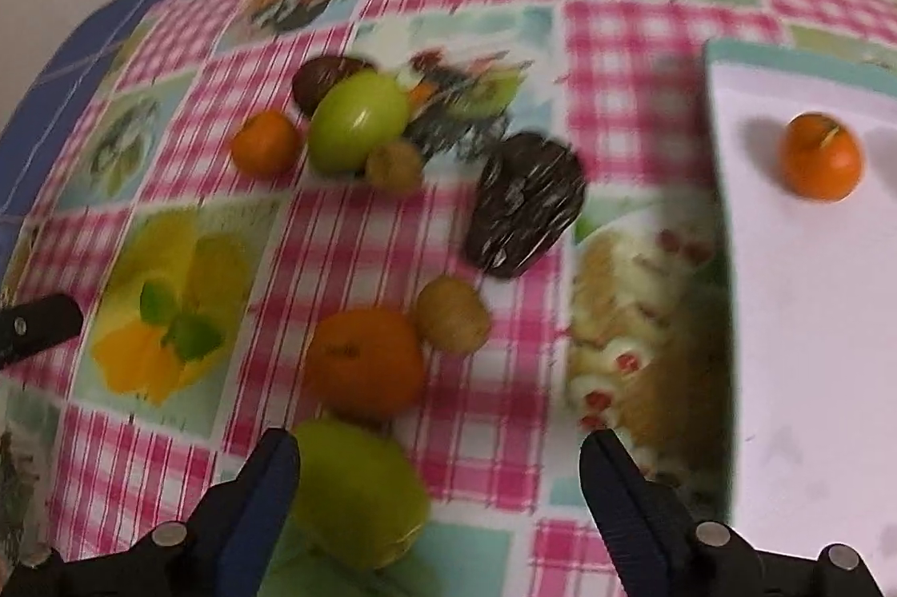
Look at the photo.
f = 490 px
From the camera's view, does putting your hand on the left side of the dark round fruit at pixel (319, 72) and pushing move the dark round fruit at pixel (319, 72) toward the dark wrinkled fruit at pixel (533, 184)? yes
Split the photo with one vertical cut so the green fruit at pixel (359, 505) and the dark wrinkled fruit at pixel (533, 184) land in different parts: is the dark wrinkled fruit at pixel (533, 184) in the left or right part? right
